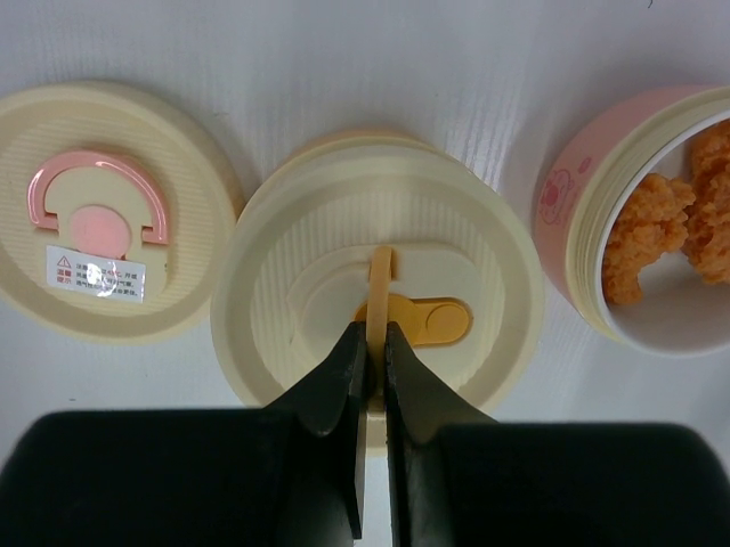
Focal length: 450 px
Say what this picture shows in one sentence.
A robot gripper reaches down to a cream container lid, with a second lid on one side and an open pink container of orange food on the other.
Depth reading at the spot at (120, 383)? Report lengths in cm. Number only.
24.0
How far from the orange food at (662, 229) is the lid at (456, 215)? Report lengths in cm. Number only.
9.3
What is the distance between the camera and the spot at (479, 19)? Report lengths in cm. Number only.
18.1
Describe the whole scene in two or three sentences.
A black gripper is over a cream lid with a yellow tab, holding its raised handle, on a white surface. To the left lies another cream lid with a pink handle and a small printed label. To the right is an open pink and cream container with orange, crumbly-looking pieces inside.
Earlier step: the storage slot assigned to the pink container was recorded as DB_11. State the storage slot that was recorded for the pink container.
The recorded storage slot was DB_11.
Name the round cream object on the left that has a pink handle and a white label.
A container lid
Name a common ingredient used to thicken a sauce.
Cornstarch
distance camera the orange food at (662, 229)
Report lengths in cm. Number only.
17.7
